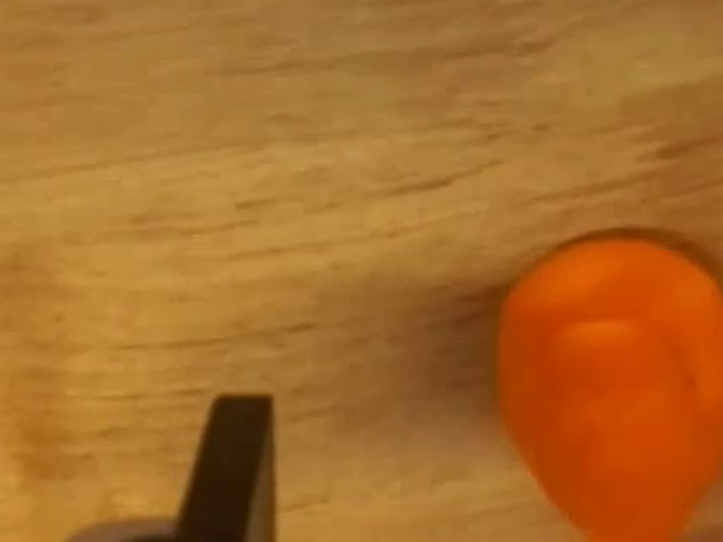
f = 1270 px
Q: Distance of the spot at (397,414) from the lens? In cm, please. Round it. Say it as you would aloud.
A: Twenty-two centimetres.
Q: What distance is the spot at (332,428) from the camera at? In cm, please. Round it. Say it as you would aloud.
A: Twenty-two centimetres.
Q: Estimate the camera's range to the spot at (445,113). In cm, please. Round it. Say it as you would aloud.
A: Twenty centimetres.
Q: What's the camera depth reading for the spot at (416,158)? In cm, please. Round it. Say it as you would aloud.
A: Twenty centimetres.
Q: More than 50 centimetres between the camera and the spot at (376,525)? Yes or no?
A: No.
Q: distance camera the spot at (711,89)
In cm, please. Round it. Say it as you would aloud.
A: Nineteen centimetres.
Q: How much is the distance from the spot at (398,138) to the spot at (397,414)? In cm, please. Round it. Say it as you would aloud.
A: Five centimetres.
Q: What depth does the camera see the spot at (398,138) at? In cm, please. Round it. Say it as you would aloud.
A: Twenty centimetres.
